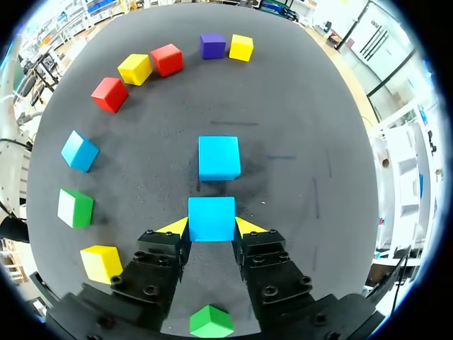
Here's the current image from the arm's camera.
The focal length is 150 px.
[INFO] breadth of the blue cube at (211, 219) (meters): 0.030
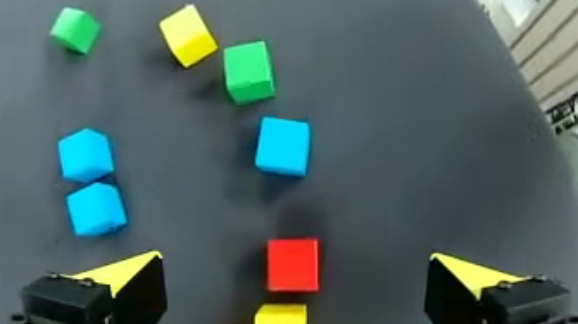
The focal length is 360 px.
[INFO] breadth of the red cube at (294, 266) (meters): 0.031
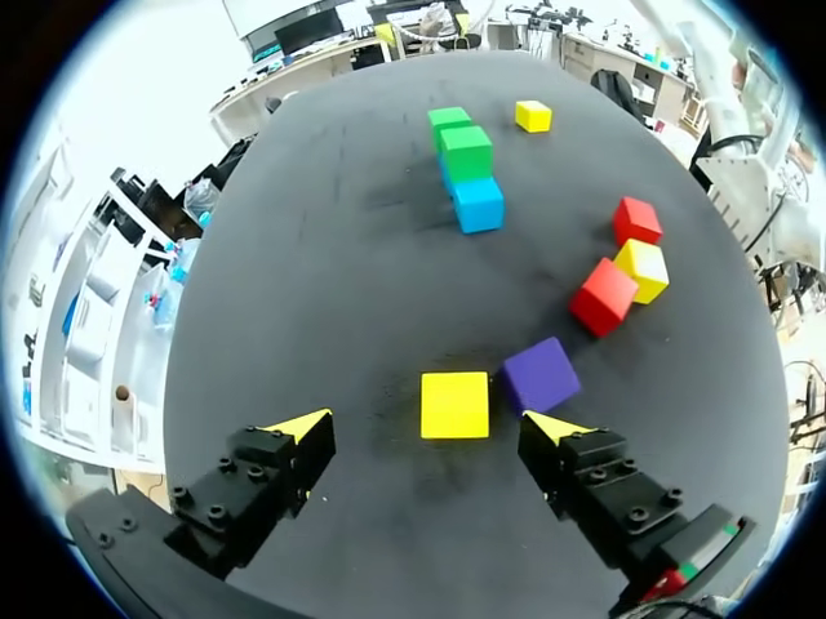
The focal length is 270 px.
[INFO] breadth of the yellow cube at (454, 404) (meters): 0.031
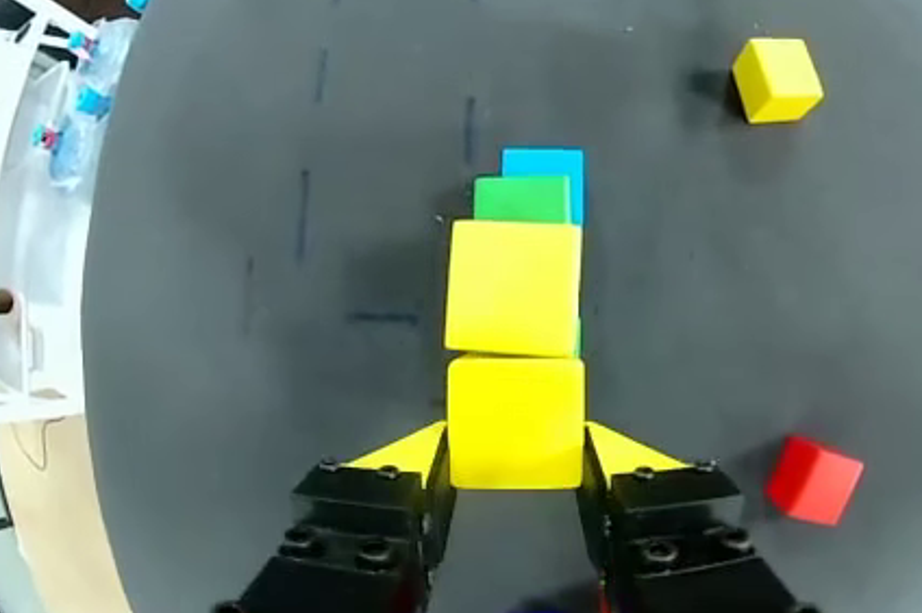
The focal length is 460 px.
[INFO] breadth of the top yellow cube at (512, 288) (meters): 0.030
